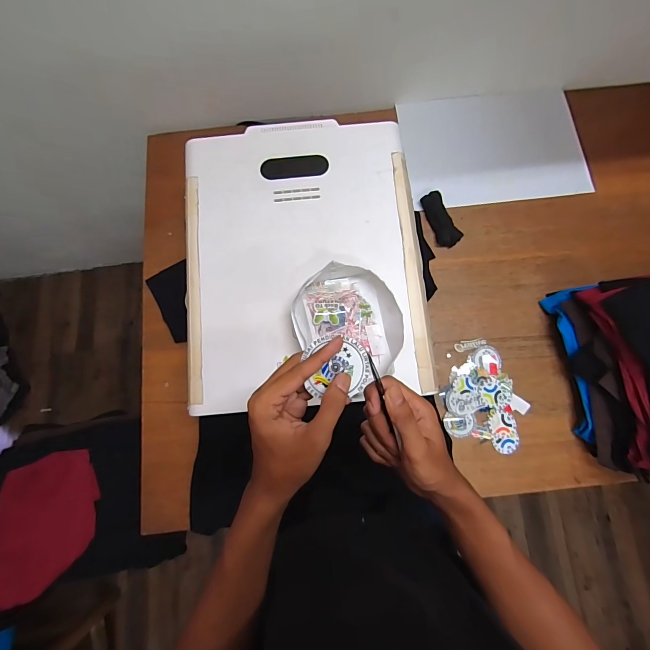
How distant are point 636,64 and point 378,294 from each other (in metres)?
0.919

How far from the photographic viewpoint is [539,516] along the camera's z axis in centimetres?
136.9

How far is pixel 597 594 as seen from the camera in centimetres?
130.6

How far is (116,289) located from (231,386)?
4.423 ft

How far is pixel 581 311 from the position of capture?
0.657 m

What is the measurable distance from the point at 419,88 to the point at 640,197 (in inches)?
24.42

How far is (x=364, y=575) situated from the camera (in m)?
0.385

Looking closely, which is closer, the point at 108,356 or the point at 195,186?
the point at 195,186

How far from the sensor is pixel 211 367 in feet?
1.846

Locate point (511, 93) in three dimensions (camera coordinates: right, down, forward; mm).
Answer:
(479, -595, 886)

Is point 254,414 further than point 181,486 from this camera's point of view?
No

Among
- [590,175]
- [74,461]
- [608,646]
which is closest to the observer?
[590,175]

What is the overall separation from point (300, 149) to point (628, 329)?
0.645 meters

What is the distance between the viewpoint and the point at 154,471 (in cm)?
68.4

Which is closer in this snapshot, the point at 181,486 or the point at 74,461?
the point at 181,486

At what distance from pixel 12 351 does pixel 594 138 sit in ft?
7.673

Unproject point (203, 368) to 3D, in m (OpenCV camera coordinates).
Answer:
(-0.197, 0.070, 0.562)

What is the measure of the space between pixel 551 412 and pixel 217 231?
732mm

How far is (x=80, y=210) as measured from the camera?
1.453m

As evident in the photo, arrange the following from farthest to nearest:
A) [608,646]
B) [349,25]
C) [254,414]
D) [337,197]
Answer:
[608,646], [349,25], [337,197], [254,414]

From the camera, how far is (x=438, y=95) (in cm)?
97.3

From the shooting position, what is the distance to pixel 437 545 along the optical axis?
15.92 inches

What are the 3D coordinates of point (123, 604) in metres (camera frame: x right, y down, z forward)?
(-0.775, 1.076, 1.329)
